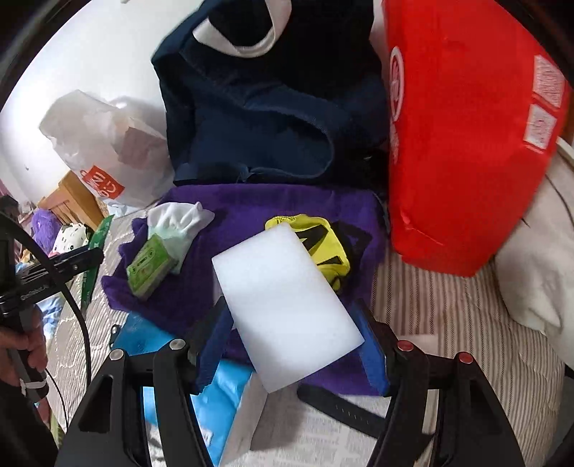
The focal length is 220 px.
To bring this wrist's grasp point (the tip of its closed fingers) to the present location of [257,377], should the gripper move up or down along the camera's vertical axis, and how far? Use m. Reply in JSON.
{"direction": "down", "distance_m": 0.062}

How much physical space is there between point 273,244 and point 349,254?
11.1cm

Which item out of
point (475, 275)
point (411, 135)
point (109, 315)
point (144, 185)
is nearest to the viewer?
point (411, 135)

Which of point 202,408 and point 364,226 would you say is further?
point 364,226

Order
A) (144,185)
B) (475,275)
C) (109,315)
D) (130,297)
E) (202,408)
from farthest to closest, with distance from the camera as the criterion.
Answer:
1. (144,185)
2. (109,315)
3. (130,297)
4. (475,275)
5. (202,408)

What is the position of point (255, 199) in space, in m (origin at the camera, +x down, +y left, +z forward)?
(-0.062, 0.049, 0.294)

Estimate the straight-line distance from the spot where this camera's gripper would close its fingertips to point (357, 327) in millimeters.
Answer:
44

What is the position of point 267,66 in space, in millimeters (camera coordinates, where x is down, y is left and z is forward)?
(-213, 30, 200)

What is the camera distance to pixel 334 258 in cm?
21.2

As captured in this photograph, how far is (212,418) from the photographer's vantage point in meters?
0.11

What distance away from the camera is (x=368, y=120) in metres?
0.23

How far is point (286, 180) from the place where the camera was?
0.27m

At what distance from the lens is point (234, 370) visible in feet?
0.44

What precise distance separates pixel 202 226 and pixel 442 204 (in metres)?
0.29

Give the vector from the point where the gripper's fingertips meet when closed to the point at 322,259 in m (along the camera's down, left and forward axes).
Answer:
(-0.022, -0.029, 0.087)

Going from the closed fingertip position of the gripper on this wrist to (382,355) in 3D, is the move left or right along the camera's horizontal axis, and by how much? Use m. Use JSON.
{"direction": "right", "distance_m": 0.032}

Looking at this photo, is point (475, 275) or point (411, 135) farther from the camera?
point (475, 275)

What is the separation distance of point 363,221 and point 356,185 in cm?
5.3

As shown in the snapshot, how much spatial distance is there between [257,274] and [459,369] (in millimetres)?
107

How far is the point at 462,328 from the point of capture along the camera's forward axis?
16.1 cm

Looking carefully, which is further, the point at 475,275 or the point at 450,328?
the point at 475,275

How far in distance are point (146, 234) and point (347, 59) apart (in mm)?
381

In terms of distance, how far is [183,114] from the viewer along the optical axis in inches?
12.42

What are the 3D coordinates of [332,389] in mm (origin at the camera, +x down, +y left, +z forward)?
(116, -33, 149)

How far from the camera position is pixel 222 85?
0.20 meters

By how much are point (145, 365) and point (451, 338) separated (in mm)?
238

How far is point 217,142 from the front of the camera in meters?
0.32
